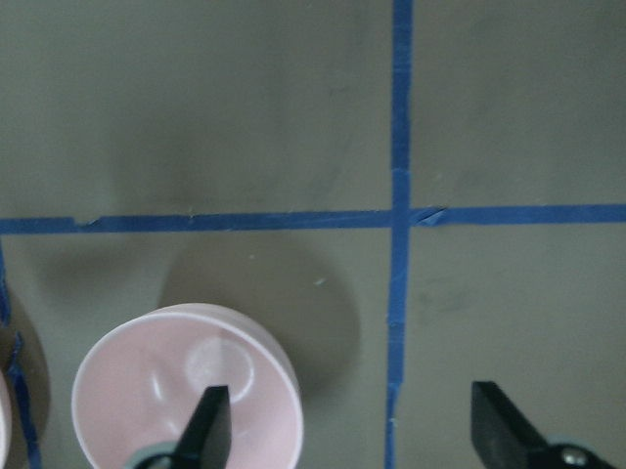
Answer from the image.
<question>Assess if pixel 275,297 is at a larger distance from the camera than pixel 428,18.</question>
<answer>yes</answer>
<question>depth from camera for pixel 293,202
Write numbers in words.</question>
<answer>twenty-five centimetres</answer>
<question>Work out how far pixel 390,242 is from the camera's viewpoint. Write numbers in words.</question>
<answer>twenty-five centimetres</answer>
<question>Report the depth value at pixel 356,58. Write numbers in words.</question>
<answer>twenty-three centimetres</answer>
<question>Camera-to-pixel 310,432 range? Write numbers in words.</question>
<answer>twenty-nine centimetres</answer>
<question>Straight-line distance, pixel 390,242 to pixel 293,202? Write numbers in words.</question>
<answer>six centimetres</answer>
